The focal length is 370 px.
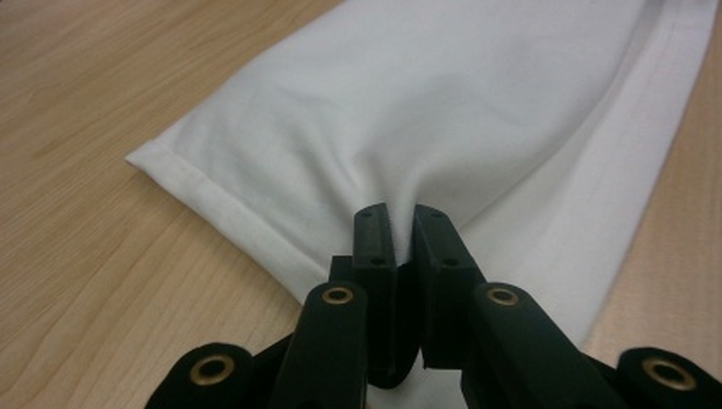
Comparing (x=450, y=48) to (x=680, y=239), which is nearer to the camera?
(x=680, y=239)

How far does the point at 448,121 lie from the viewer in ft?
0.556

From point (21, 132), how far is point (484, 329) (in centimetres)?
27.3

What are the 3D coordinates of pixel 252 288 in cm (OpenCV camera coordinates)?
(-4.0, 3.1, 13.7)

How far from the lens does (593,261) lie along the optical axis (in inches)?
5.30

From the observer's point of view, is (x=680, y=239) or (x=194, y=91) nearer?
(x=680, y=239)

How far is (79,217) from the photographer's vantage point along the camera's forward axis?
16.9 centimetres

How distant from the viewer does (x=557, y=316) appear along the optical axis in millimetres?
122

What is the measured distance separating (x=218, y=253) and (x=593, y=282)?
0.141 meters

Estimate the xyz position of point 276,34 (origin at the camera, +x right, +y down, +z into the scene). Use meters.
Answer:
(-0.059, -0.119, 0.258)

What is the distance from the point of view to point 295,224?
0.138 meters

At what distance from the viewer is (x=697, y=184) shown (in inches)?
6.01

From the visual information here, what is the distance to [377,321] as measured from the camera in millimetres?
75

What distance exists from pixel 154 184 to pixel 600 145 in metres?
0.211

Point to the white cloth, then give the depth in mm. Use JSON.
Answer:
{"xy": [443, 103], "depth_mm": 178}

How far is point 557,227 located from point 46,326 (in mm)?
193

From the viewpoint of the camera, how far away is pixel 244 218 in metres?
0.146

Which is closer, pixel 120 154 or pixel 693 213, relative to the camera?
pixel 693 213
